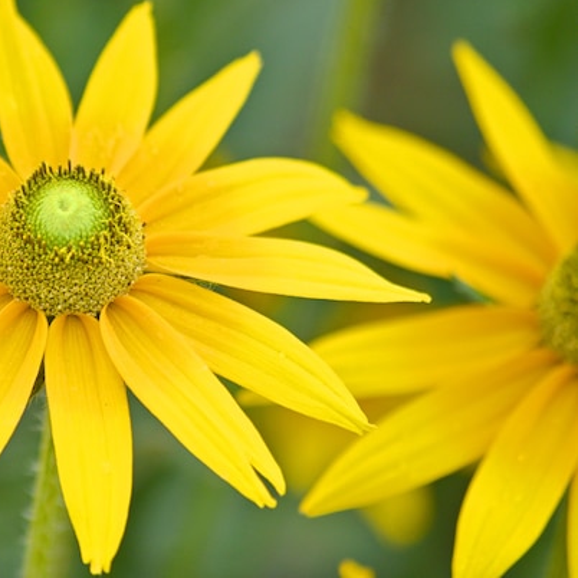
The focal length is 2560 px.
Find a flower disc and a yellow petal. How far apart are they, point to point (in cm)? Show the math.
Flower disc: at (68, 242), depth ≈ 36.7 cm
Yellow petal: at (271, 268), depth ≈ 37.0 cm
Offset across the image ≈ 2.9 cm
Depth offset = 37.0 - 36.7 = 0.3 cm
Straight-line distance = √(offset across the image² + depth offset²) = √(2.9² + 0.3²) = 2.9 cm
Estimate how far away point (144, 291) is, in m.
0.37
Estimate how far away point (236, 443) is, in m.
0.35
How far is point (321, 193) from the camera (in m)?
0.38
